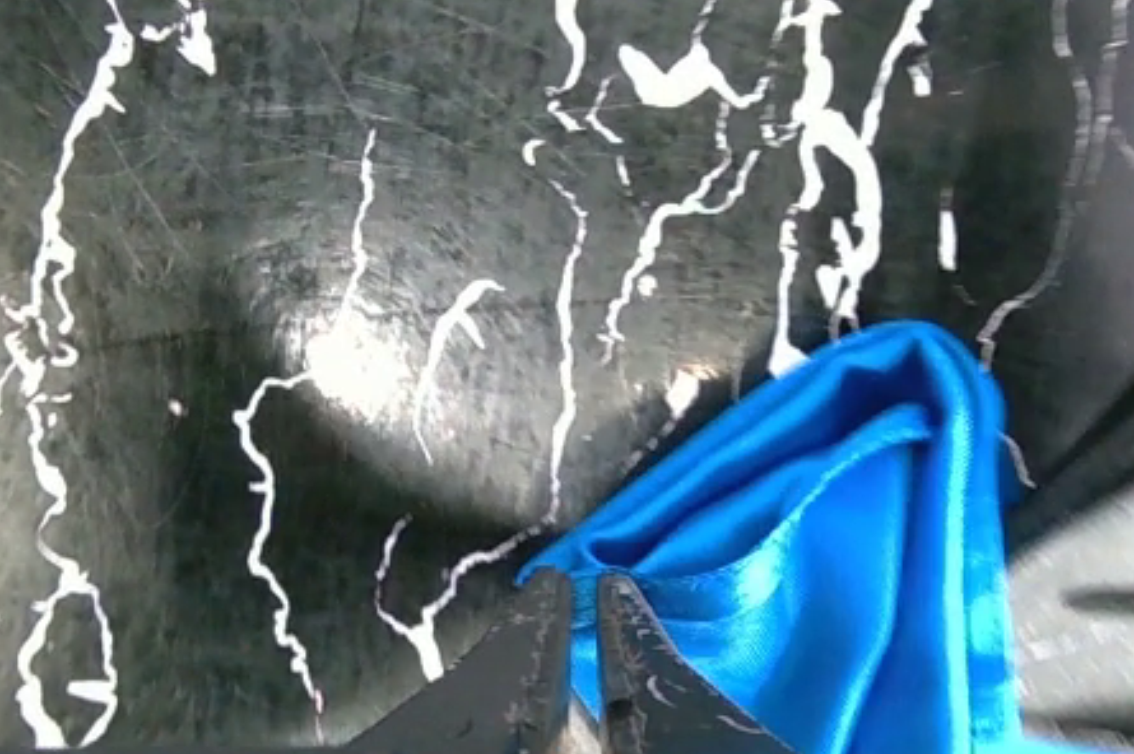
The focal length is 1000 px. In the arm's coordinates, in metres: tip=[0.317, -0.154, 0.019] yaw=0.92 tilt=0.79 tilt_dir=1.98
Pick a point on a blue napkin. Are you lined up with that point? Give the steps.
Blue napkin: at (814, 548)
Spot straight below the gripper: (584, 597)
Error right in the image ≈ 0.035 m
Error up in the image ≈ 0.007 m
Image right, in the arm's axes = (cos(yaw), sin(yaw)) = (cos(0.92), sin(0.92)) = (0.606, 0.796)
Image up, in the arm's axes = (-sin(yaw), cos(yaw)) = (-0.796, 0.606)
Move = error right × image right + error up × image up = 0.035 × (0.606, 0.796) + 0.007 × (-0.796, 0.606) = (0.016, 0.032) m
Goal = tip + move = (0.317, -0.154) + (0.016, 0.032) = (0.333, -0.122) m
Distance to move = √(0.016² + 0.032²) = 0.036 m
Lined up (within 0.02 m)? 0.036 ≥ 0.02, so no
